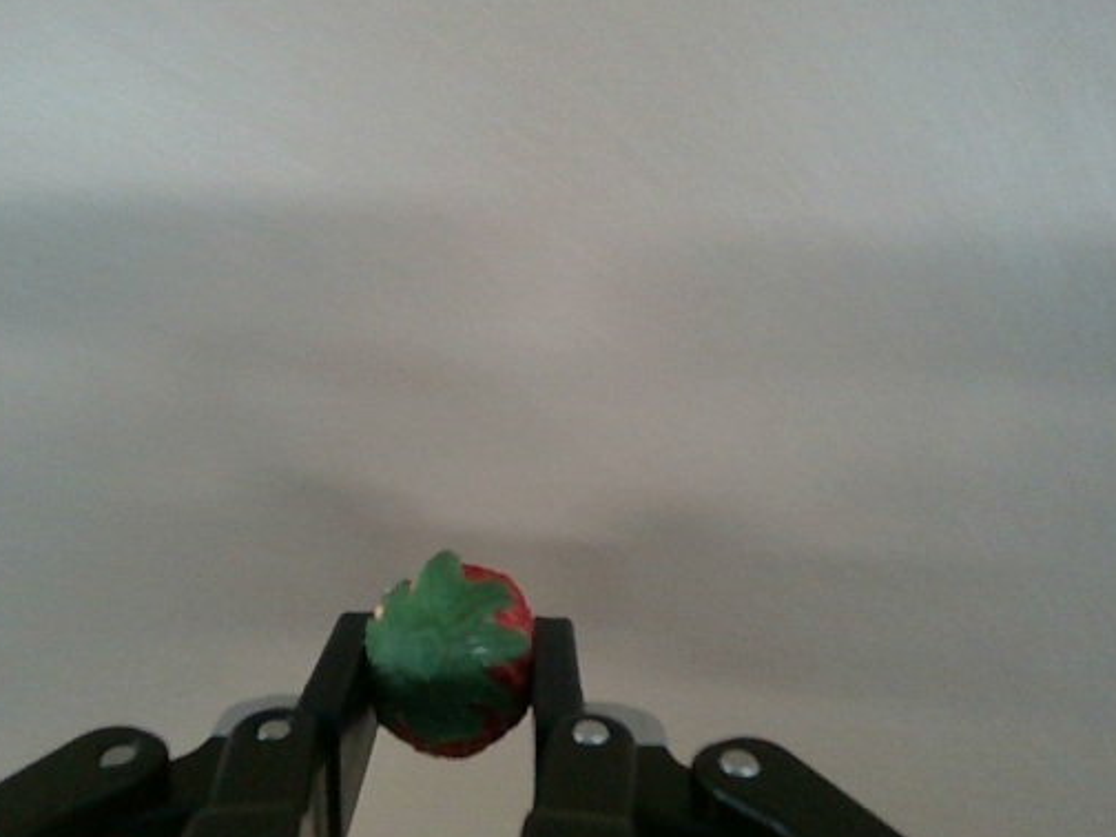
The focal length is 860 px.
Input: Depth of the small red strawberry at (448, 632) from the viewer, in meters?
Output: That's 0.132 meters.
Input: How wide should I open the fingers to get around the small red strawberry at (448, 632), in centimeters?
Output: My estimate is 2.6 centimeters.
